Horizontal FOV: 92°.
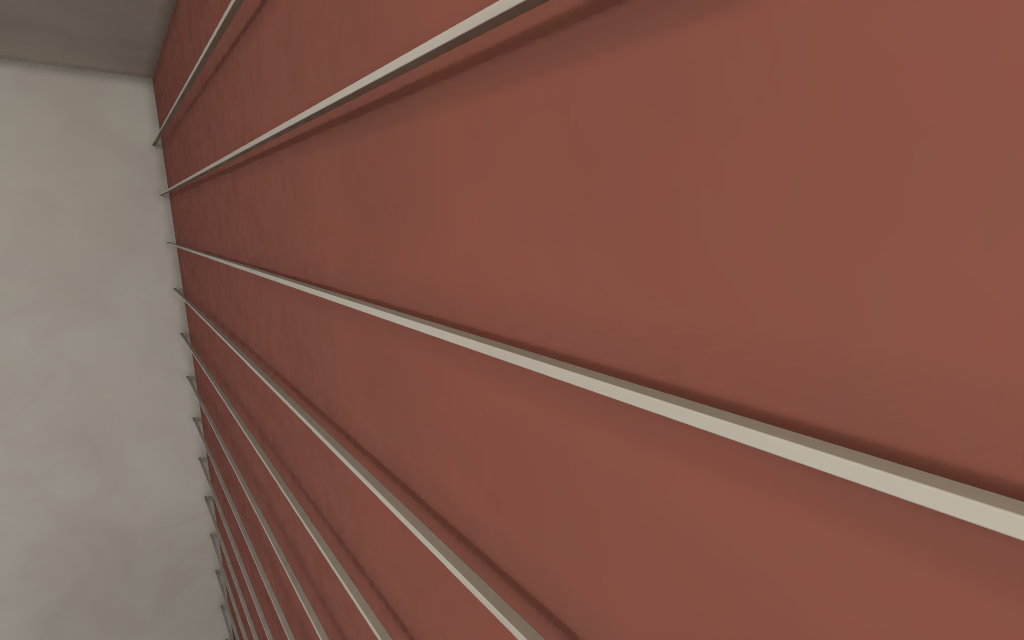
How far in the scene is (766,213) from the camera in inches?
9.19

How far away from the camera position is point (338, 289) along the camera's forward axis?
703 millimetres

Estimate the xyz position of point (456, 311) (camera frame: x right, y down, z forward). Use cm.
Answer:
(-5.1, -0.8, 46.2)

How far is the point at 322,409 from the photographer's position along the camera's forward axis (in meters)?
0.843

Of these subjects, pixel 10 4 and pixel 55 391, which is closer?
pixel 10 4

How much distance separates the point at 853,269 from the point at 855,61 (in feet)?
0.272

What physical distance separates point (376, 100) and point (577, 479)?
1.425 ft

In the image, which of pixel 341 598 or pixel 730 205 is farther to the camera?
pixel 341 598

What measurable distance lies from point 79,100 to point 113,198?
40.3 centimetres

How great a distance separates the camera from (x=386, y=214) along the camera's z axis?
55.0 cm

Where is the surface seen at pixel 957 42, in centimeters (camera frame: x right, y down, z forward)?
(15.6, -9.7, 17.5)

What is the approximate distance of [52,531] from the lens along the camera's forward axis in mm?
2249

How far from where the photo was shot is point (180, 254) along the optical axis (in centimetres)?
228.8

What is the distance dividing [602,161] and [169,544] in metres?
3.136

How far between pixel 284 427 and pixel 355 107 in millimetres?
768

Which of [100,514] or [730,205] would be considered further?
[100,514]

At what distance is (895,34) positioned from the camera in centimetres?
18.8

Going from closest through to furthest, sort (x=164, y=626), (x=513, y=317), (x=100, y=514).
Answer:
(x=513, y=317), (x=100, y=514), (x=164, y=626)

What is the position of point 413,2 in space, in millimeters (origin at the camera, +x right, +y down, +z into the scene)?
(-89, -286, 449)

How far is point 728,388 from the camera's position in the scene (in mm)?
260

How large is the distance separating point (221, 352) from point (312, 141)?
4.113 ft

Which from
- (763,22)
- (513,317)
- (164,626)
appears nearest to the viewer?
(763,22)

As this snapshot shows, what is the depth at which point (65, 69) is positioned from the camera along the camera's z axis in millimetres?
2053
